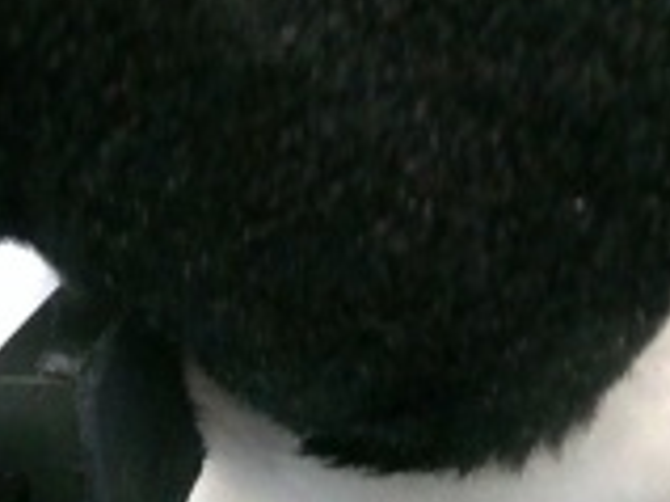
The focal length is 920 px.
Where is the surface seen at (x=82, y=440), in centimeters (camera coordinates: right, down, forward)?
(-1.9, 1.5, 7.4)

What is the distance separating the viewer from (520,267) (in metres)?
0.077

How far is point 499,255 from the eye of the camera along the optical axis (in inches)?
3.03

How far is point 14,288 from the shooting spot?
25.4 cm

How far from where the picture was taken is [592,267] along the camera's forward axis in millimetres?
77

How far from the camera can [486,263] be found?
7.7 cm

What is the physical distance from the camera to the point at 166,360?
8.8cm

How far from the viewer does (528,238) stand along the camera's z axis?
3.00 inches

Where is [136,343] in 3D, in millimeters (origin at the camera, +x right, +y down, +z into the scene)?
(-17, 8, 82)

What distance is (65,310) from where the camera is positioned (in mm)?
83

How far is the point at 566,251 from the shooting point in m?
0.076
